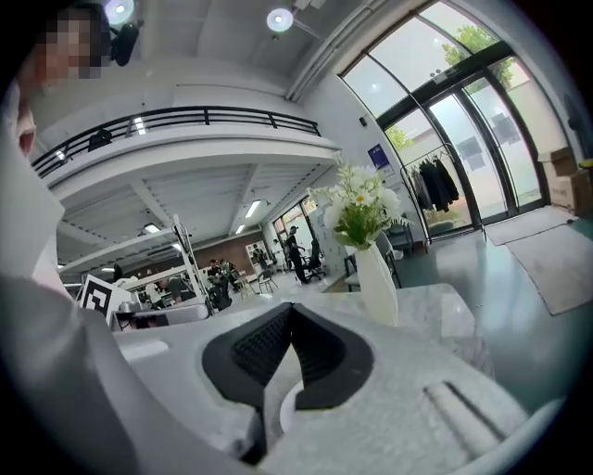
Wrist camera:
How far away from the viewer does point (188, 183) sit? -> Approx. 2.12 metres
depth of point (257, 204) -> Approx. 3.55 metres
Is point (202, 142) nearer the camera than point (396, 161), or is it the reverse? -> Point (202, 142)
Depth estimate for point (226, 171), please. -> Approx. 2.32 metres
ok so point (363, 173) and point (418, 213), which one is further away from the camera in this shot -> Point (418, 213)
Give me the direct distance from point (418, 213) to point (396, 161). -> Approx. 1.03 metres
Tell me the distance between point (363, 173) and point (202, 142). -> Approx. 2.12 metres
